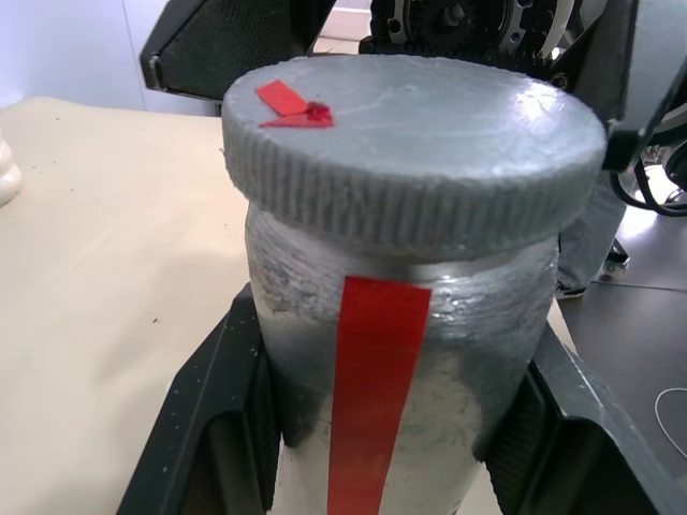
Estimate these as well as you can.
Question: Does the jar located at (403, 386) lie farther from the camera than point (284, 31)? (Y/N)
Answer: N.

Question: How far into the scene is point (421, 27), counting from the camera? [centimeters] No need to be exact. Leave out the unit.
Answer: 12

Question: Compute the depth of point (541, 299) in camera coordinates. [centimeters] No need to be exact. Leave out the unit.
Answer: 6

